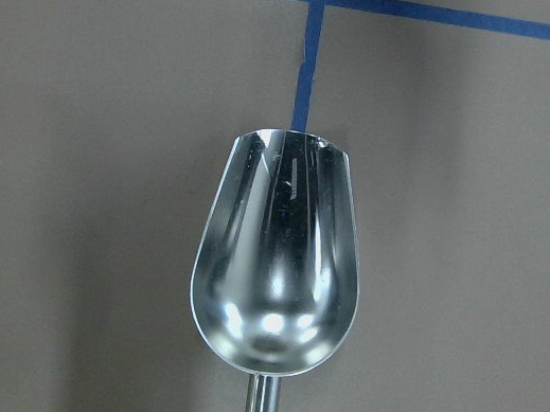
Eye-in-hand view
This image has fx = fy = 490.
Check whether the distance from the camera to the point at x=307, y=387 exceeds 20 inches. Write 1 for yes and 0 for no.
0
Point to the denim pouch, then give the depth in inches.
I can't see the denim pouch here.
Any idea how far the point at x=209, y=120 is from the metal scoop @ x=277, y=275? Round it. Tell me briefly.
Roughly 4 inches in a straight line.
